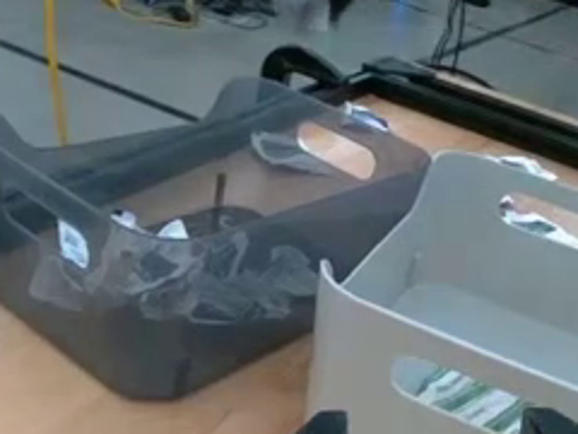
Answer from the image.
Query: How much distance separates the camera from the spot at (246, 264)? Round it.
Result: 32cm
Query: Say the depth of the spot at (564, 239). Round it.
Result: 42cm
Query: Check which of the spot at (73, 32) and the spot at (162, 362) is farther from the camera.
Result: The spot at (73, 32)
Query: What is the distance between the camera and the spot at (107, 374)? Round it.
Result: 32cm
Query: Tell me the distance from the viewpoint to the spot at (297, 15). Round it.
Result: 43cm
Query: What is the true 3D distance from the spot at (107, 374) to the spot at (162, 362)? Round it.
Result: 3cm
Query: I need the actual distance from the spot at (297, 15) to the spot at (564, 239), not the on-screen one. Round it.
Result: 19cm
Query: Please report the distance between the lens and the spot at (232, 27). Round it.
Result: 396cm
